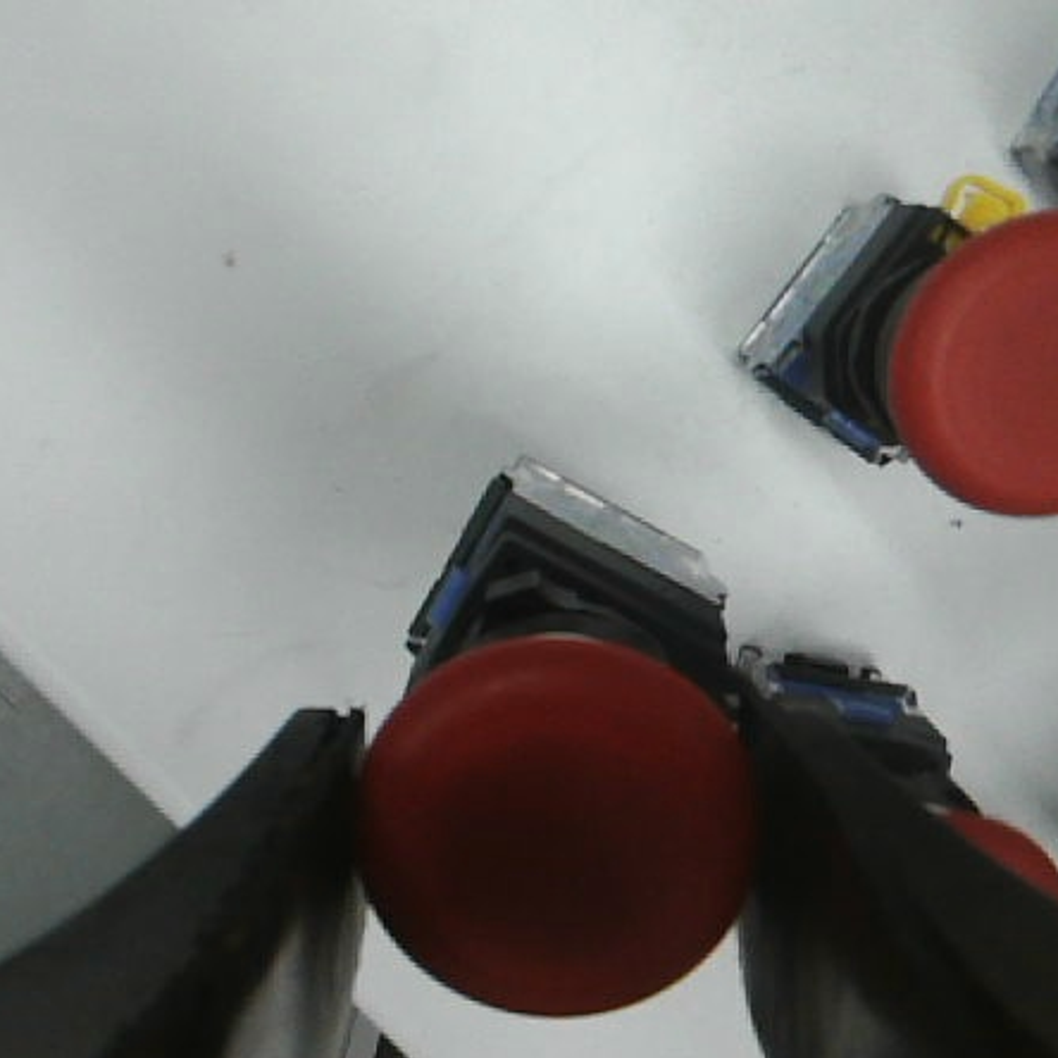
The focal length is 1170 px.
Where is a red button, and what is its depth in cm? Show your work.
Pixel: (1047, 358)
Endpoints: (1044, 213), (1044, 513)
Apparent span = 513 - 213 = 300 px
Real span ≈ 3.7 cm
Distance = focal length · real span / apparent span = 1170 · 3.7 / 300 = 14.4 cm
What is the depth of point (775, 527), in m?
0.227
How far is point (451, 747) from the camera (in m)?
0.107
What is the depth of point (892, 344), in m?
0.147
